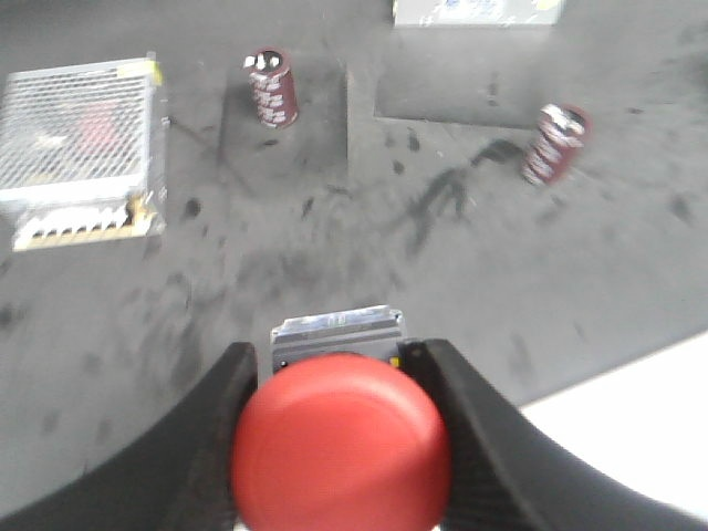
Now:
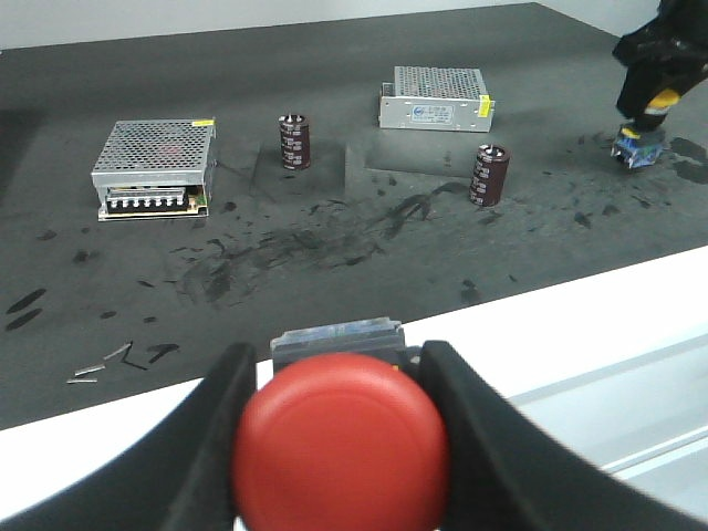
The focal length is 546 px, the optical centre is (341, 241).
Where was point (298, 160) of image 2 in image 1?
[280, 117]
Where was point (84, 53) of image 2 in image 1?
out of view
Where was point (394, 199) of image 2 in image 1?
[417, 181]
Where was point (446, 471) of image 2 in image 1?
on the gripper
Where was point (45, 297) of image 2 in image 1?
out of view
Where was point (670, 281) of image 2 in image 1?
out of view
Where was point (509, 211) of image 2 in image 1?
[577, 196]
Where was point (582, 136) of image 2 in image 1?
[690, 27]
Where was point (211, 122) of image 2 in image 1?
[149, 65]
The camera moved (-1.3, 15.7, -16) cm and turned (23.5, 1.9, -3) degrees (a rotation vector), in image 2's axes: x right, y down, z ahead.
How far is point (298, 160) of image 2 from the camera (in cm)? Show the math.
In image 1: (280, 117)
Lens distortion: small
With the camera's turn undone = (280, 117) rotated by (-23.5, -1.9, 3) degrees = (263, 341)
Shift in y = 341 - 160 = 181 px
Pixels from centre = 341 - 241 = 100 px
Depth = (focal length * move down - pixels from centre * move ahead) / shift = (546 * 15.7 - 100 * (-16)) / 181 = (8572.2 - (-1600)) / 181 = 10172.2 / 181 = 56.2 cm
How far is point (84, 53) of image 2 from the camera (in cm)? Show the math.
In image 1: out of view, so can't triangulate
Depth: about 83.9 cm
